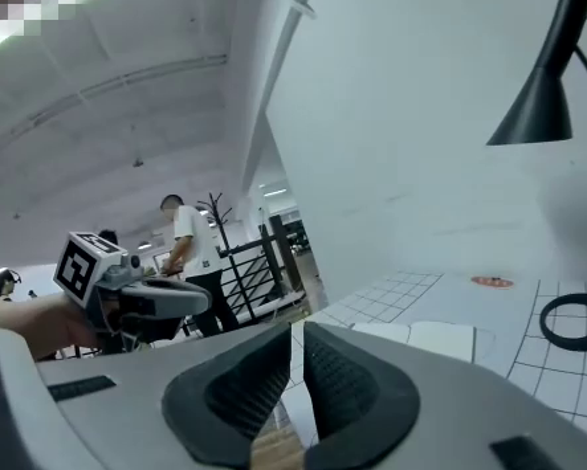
From where the picture was taken, point column 391, row 192 is about 73 cm away.
From where the picture was taken, point column 174, row 94 is about 247 cm away.
From where the picture was taken, point column 441, row 352 is about 29 cm away.
From where the picture was taken, point column 248, row 154 is about 259 cm away.
From where the picture was taken, point column 388, row 309 is about 53 cm away.
From where the picture was taken, point column 273, row 307 is about 269 cm away.
The 3D distance between point column 391, row 192 and point column 174, row 94 comes to 354 cm.
